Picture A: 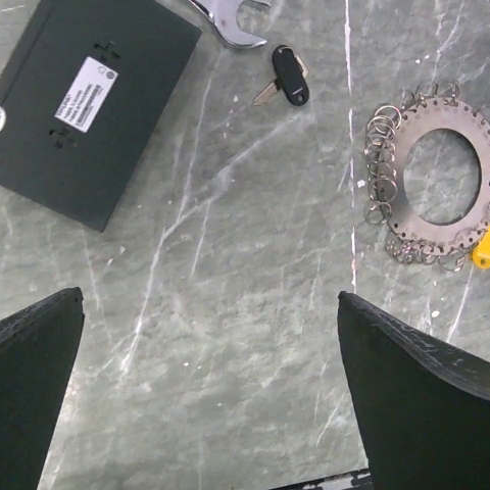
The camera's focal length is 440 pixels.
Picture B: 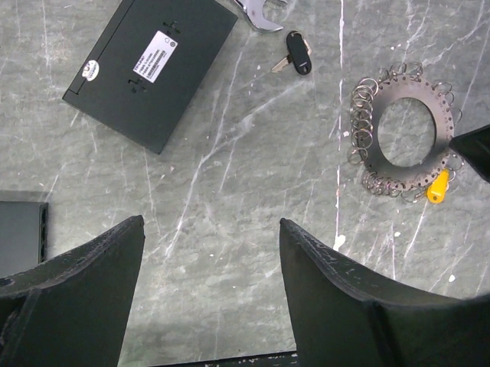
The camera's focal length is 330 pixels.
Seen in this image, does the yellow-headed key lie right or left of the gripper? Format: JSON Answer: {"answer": "right"}
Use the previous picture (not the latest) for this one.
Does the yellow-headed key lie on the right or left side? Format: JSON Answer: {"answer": "right"}
